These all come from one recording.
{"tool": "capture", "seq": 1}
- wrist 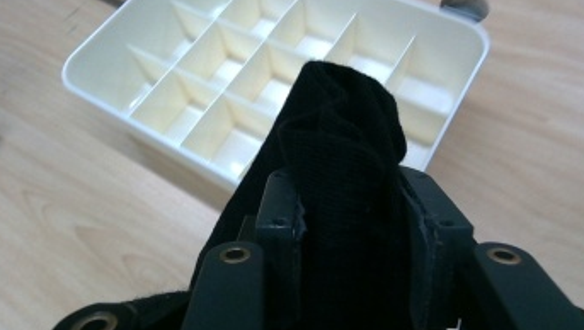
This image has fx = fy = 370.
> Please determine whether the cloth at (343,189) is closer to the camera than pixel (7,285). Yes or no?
Yes.
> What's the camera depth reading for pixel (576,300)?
250 millimeters.
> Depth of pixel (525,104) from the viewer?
320 millimeters.
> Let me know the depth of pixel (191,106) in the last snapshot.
370 millimeters.
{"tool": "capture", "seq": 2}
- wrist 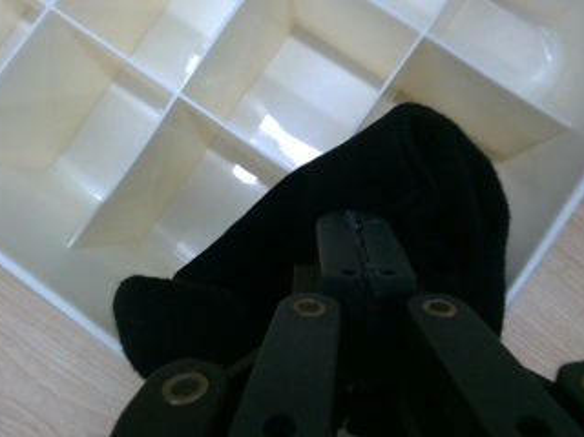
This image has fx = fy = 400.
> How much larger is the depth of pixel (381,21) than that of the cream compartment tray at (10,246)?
22 millimeters.
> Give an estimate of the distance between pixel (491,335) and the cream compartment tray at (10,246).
123 millimeters.
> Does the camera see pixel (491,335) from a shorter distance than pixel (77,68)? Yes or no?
Yes.
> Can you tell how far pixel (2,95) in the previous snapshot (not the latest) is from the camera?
415 millimeters.
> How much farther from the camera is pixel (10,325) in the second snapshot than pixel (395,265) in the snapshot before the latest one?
106 millimeters.
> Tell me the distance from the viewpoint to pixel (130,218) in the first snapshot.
330 millimeters.
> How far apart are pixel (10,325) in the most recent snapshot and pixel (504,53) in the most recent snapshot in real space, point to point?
258 millimeters.
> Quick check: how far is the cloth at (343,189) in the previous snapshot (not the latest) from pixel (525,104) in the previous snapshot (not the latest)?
313 millimeters.
